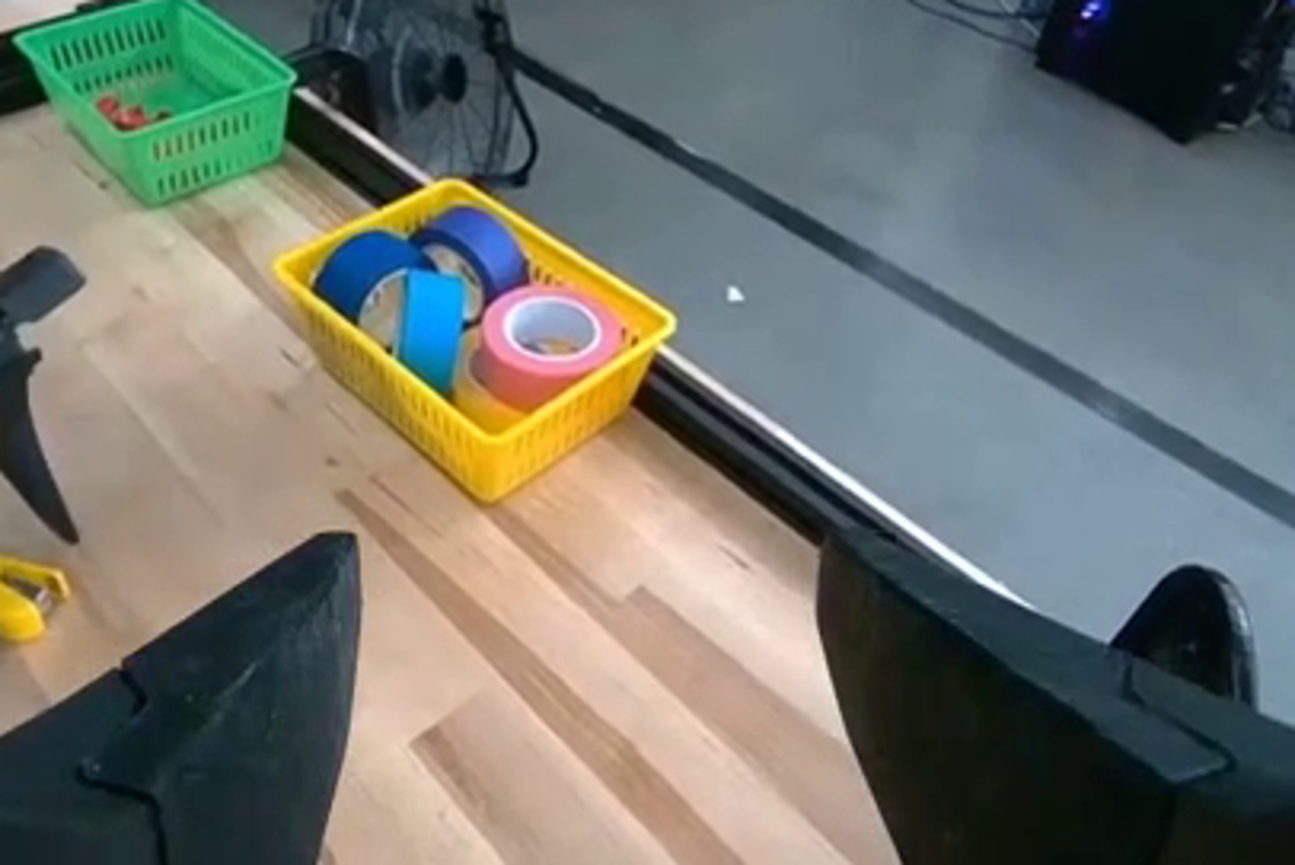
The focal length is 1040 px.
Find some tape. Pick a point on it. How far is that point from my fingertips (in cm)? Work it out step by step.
Where the fingertips would meet: at (608, 569), depth ≈ 10.9 cm
Tape: at (547, 327), depth ≈ 45.4 cm
Ahead = object depth - fingertip depth = 45.4 - 10.9 = 34.5 cm
Right of the fingertips ≈ 0.7 cm
Down from the fingertips ≈ -4.8 cm
Total distance = √(ahead² + right² + down²) = √(34.5² + 0.7² + (-4.8)²) = 34.8 cm
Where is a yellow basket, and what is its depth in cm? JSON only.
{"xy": [483, 458], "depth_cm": 41.1}
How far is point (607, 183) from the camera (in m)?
2.208
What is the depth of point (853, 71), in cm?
263.1
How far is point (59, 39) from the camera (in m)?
0.637
